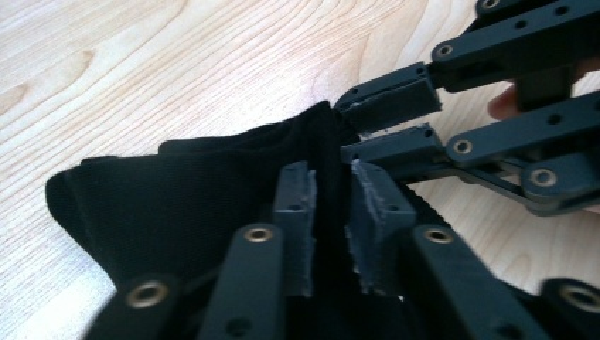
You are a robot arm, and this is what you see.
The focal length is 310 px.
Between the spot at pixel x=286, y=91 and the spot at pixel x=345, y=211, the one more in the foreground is the spot at pixel x=345, y=211.
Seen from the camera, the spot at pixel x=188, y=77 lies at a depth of 0.161 m.
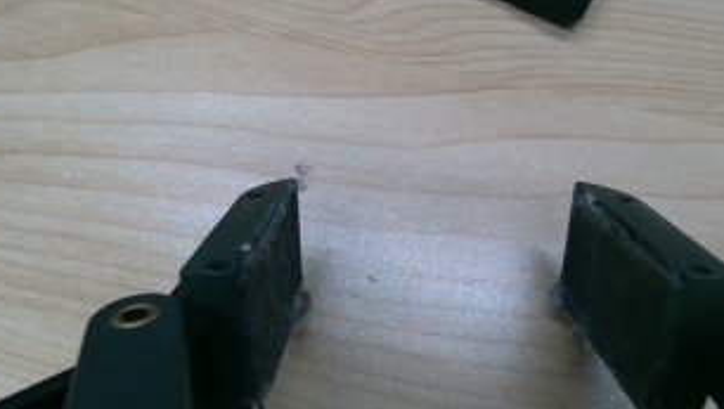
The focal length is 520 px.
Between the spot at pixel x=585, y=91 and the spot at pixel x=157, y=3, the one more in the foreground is the spot at pixel x=585, y=91.
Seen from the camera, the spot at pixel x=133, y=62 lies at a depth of 0.140 m.
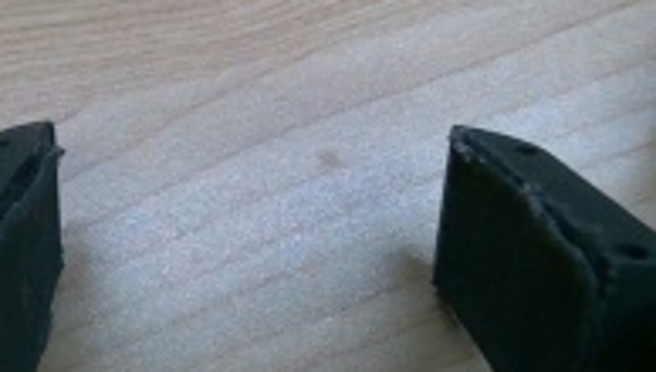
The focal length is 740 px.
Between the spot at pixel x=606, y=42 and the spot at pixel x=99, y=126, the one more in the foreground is the spot at pixel x=99, y=126.
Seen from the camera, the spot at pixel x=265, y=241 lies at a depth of 0.111 m.
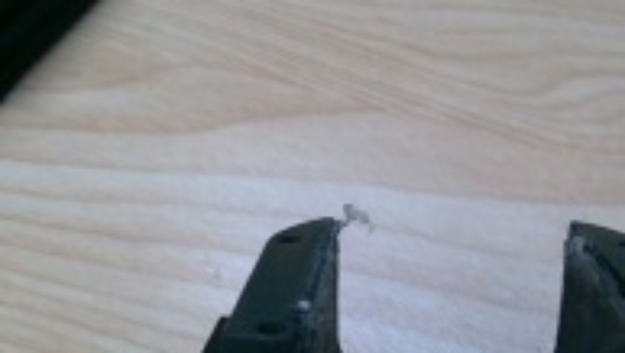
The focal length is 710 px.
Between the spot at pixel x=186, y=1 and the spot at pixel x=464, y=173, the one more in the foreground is the spot at pixel x=464, y=173.
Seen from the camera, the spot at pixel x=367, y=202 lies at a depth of 0.152 m.
